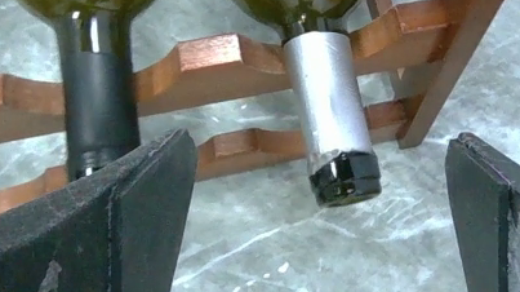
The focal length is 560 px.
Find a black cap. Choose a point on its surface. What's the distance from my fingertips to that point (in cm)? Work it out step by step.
Where the fingertips would meet: pixel (320, 146), depth ≈ 14.9 cm
Black cap: pixel (345, 181), depth ≈ 21.8 cm
Ahead = object depth − fingertip depth = 21.8 − 14.9 = 6.9 cm
Right of the fingertips ≈ 0.7 cm
Down from the fingertips ≈ 2.2 cm
Straight-line distance = √(ahead² + right² + down²) = √(6.9² + 0.7² + 2.2²) = 7.3 cm
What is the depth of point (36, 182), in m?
0.328
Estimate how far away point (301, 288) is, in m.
0.338
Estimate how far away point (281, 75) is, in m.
0.254
